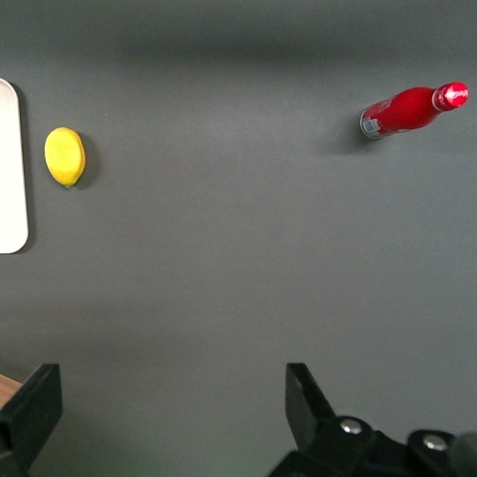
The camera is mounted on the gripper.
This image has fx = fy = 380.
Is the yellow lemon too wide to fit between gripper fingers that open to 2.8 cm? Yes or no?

yes

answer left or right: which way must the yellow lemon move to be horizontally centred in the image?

right

